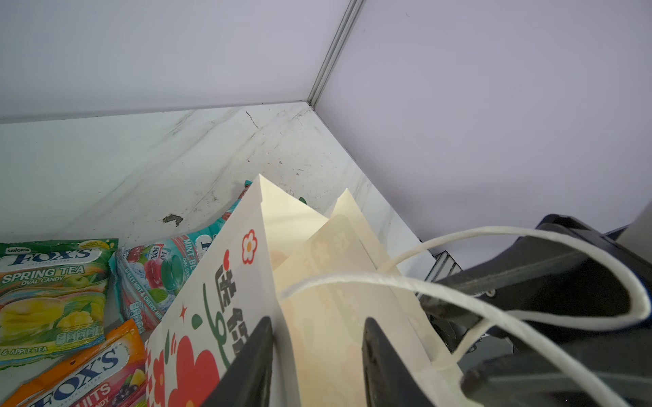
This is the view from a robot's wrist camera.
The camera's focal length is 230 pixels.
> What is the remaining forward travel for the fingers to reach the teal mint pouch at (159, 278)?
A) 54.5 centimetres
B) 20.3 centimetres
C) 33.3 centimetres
B
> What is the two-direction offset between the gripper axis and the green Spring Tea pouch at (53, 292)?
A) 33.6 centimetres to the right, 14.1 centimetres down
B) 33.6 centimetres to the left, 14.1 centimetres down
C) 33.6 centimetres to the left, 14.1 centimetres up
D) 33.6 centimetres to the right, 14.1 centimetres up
B
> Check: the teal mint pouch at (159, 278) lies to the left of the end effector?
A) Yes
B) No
A
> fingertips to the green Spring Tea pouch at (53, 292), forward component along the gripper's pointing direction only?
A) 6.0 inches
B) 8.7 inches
A
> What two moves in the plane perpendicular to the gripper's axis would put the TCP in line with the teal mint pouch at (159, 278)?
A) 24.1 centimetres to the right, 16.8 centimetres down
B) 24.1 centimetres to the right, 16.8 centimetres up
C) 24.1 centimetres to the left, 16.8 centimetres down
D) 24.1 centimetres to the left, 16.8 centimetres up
C
